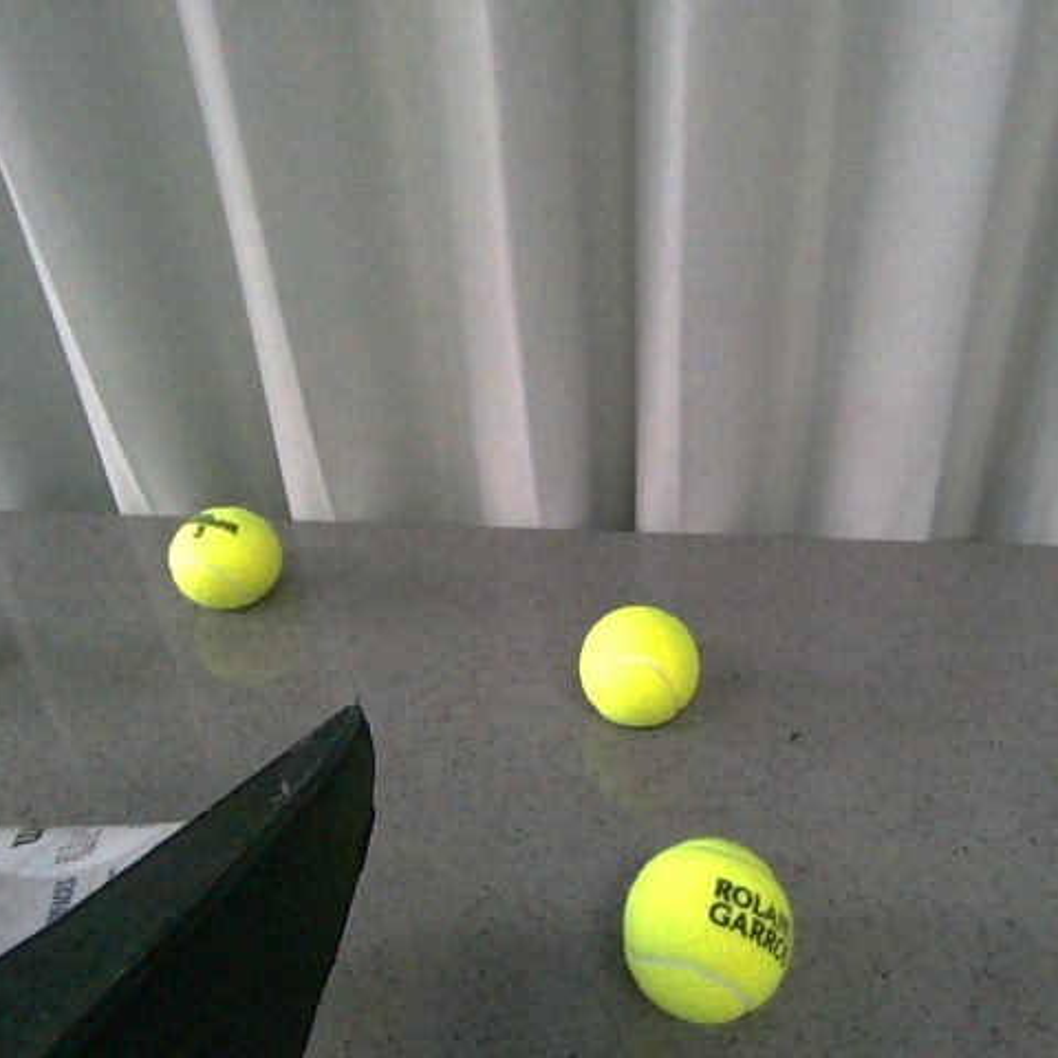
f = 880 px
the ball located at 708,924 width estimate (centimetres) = 7
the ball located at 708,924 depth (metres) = 0.33
